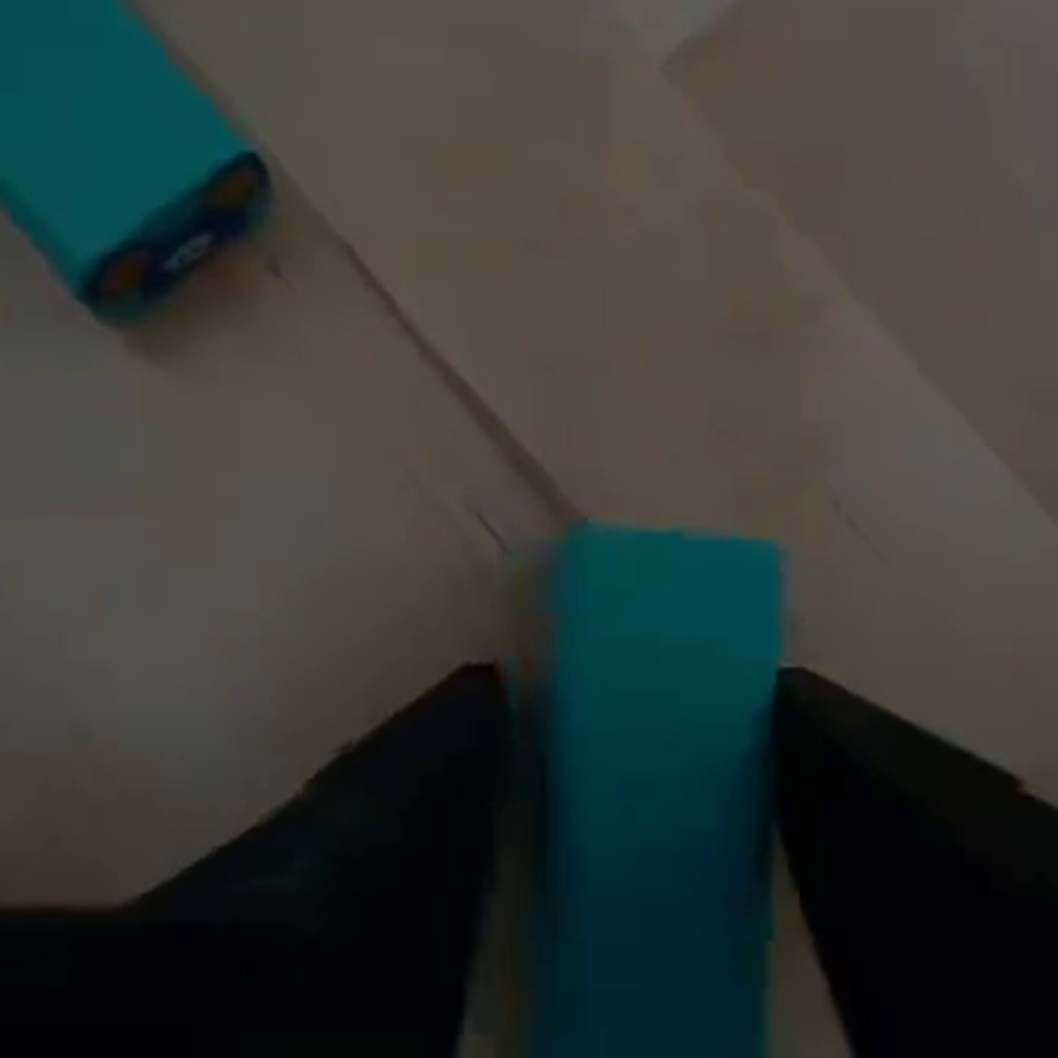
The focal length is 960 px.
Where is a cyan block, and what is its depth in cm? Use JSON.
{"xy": [668, 598], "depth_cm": 9.5}
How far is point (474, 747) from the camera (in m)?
0.084
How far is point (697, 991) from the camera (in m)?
0.091
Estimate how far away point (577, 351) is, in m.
0.111
